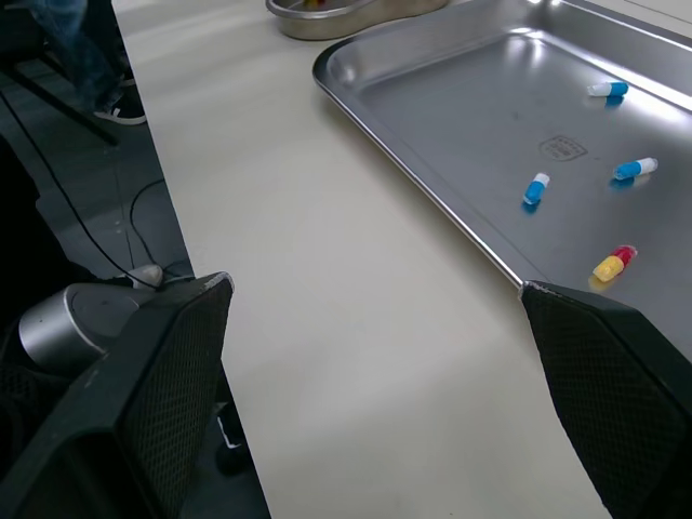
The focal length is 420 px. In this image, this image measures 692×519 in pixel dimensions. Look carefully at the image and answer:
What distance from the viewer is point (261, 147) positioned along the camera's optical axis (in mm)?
272

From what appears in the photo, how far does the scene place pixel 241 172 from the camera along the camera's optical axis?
0.847ft

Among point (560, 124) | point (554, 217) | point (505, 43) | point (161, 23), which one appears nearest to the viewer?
point (554, 217)

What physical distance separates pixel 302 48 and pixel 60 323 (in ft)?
0.99

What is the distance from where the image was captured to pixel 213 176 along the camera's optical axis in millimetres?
259

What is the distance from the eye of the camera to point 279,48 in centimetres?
36.2

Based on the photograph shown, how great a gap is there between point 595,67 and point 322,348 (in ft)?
0.89

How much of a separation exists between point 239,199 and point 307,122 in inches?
3.13

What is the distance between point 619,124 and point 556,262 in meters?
0.12

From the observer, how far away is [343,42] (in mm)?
293

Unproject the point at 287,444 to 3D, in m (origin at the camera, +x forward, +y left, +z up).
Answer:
(0.155, 0.023, -0.068)

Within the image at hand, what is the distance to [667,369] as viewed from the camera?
6.2 cm

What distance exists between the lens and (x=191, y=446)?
7.4 centimetres

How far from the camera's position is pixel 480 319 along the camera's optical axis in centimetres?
17.8

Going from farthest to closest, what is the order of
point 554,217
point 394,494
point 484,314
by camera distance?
point 554,217
point 484,314
point 394,494

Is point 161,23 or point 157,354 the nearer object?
point 157,354

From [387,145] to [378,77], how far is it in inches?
4.33

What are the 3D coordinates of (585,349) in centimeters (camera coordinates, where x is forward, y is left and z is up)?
(7.7, -4.4, -1.6)

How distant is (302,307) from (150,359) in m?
0.13

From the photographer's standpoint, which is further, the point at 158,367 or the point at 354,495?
the point at 354,495

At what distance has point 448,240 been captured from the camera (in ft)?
0.68

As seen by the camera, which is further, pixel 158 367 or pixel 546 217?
pixel 546 217

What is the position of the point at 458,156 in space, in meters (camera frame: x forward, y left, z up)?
(0.243, -0.064, 0.060)
